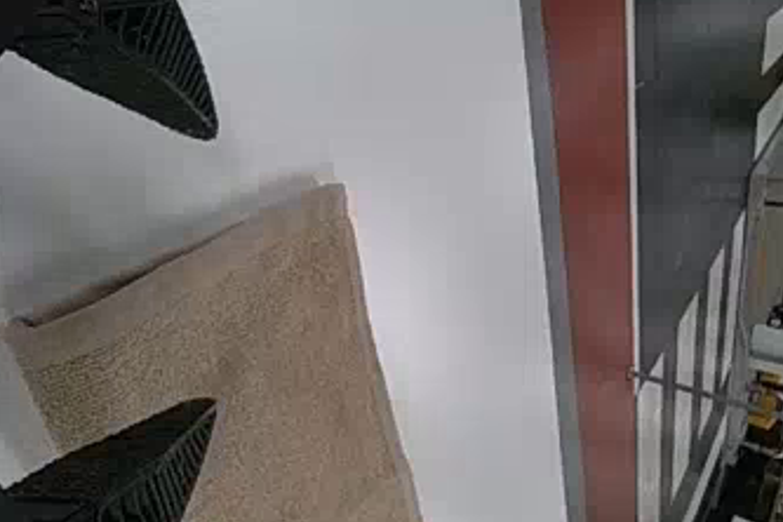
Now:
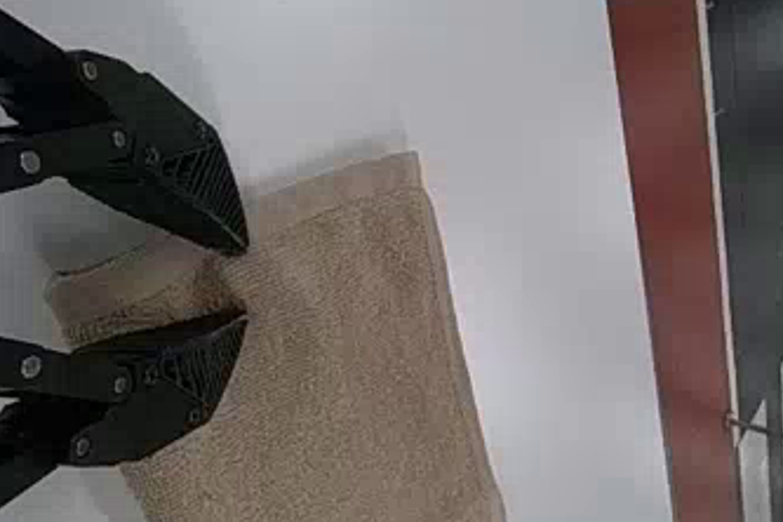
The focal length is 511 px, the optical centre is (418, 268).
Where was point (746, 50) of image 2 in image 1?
[667, 25]
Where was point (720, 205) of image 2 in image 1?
[635, 174]
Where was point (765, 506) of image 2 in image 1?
[656, 447]
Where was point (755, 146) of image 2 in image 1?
[670, 119]
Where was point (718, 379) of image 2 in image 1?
[623, 335]
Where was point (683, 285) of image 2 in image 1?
[597, 249]
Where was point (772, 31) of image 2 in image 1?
[691, 9]
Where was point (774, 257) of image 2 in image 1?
[679, 224]
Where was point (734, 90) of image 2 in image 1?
[654, 64]
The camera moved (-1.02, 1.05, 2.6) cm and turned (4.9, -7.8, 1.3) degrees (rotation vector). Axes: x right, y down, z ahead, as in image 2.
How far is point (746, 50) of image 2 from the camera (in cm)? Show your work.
Same point in image 1: (667, 25)
Lens distortion: small
With the camera's turn undone = (667, 25) rotated by (-4.9, 7.8, -1.3) degrees = (742, 54)
Disparity in x = 742 - 746 = -4 px, too small to triangulate
Estimated depth: about 285.6 cm
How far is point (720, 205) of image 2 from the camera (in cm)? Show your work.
Same point in image 1: (635, 174)
Lens distortion: small
With the camera's turn undone = (635, 174) rotated by (-4.9, 7.8, -1.3) degrees = (717, 208)
Disparity in x = 717 - 720 = -3 px, too small to triangulate
Estimated depth: about 277.0 cm
